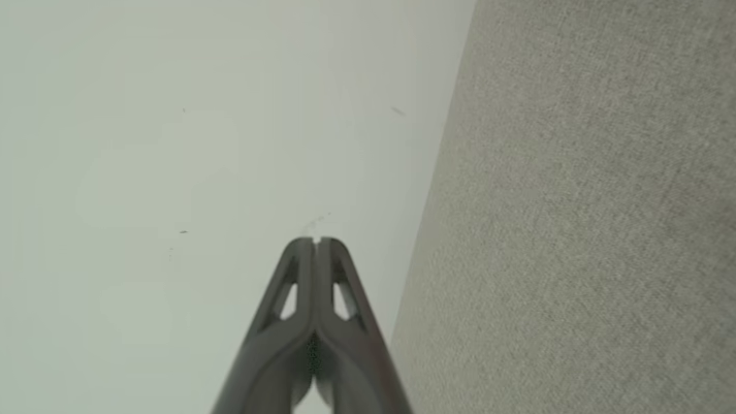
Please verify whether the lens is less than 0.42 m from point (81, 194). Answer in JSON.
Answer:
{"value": false}
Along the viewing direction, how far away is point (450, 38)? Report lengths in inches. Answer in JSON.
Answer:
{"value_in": 21.5}
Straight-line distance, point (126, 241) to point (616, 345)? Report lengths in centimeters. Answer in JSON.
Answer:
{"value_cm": 51.7}
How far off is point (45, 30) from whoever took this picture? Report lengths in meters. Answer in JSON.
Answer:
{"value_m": 0.481}
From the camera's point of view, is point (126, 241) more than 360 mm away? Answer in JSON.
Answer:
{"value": true}
